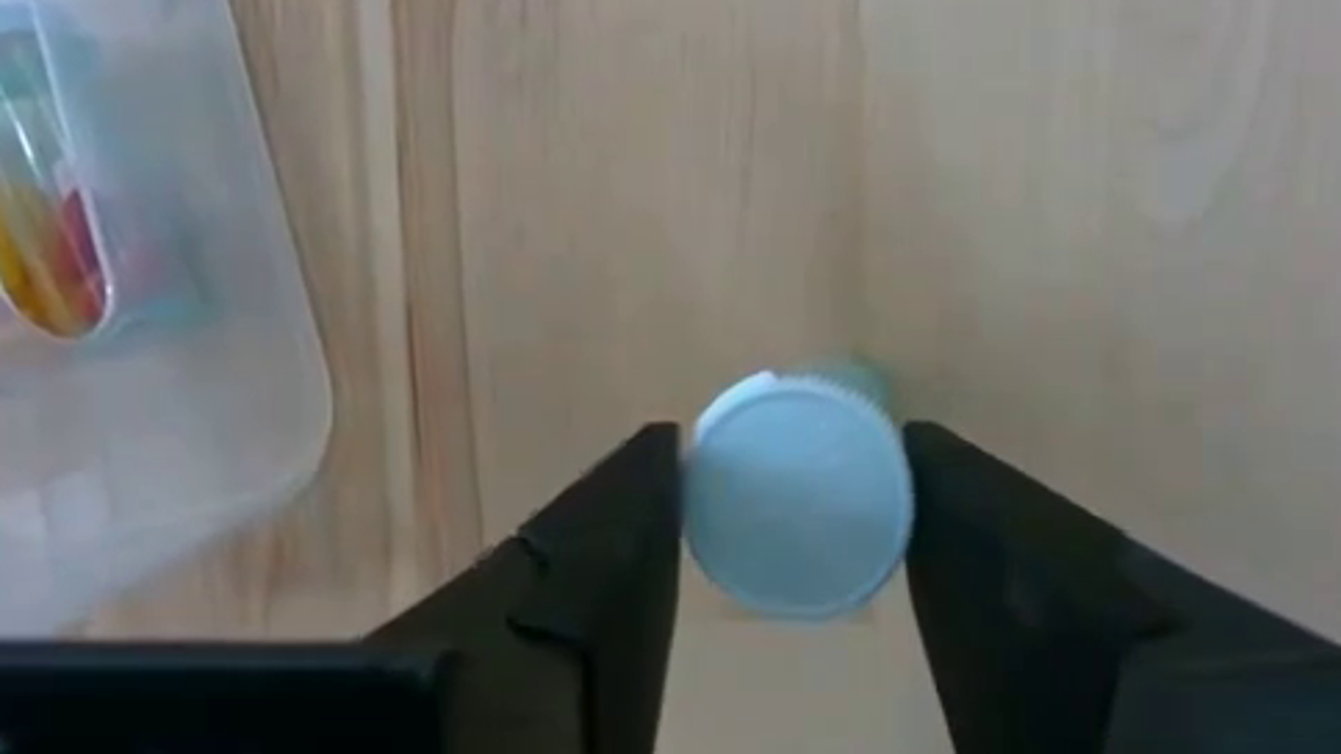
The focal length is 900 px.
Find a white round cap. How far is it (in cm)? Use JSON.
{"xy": [799, 494], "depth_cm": 9.3}
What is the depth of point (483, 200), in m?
0.170
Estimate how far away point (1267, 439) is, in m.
0.149
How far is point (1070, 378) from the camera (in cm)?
15.4
